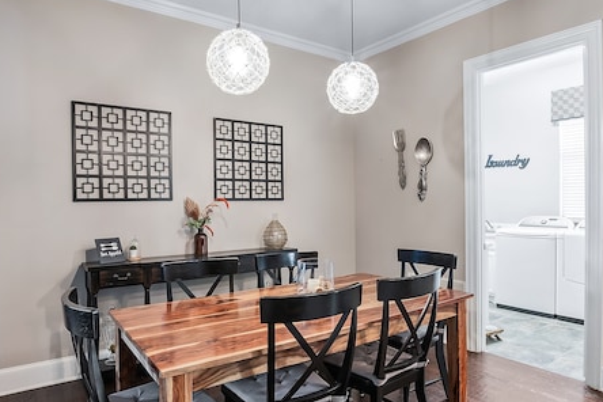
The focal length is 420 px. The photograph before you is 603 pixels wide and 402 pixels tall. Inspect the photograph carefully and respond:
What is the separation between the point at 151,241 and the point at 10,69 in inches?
63.3

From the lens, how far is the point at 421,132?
13.7 feet

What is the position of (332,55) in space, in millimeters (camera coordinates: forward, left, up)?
(4744, -343, 1651)

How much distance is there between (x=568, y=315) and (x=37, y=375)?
5.03m

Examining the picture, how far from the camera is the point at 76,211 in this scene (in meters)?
3.18

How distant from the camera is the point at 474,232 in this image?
12.3 feet

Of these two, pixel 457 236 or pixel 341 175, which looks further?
pixel 341 175

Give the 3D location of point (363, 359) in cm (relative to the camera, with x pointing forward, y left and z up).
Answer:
(232, -33, -86)

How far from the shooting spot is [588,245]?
307 cm

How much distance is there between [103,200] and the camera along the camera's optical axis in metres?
3.29

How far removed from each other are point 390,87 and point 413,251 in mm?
2028

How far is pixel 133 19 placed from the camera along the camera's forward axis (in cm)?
343

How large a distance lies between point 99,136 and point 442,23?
10.5 feet

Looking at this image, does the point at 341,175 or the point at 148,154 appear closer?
the point at 148,154

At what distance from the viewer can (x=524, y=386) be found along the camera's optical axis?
10.0 feet

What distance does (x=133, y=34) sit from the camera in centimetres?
344

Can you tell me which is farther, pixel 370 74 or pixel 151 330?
pixel 370 74

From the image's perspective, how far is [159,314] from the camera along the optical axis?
7.08 feet

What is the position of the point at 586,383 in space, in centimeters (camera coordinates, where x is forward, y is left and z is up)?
(307, -201, -129)

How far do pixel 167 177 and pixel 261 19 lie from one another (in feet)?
5.60

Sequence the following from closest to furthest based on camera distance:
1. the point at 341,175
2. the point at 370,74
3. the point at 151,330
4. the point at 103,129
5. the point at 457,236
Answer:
the point at 151,330 < the point at 370,74 < the point at 103,129 < the point at 457,236 < the point at 341,175

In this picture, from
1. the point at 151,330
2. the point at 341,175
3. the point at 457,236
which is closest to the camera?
the point at 151,330

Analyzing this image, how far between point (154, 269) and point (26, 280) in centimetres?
88
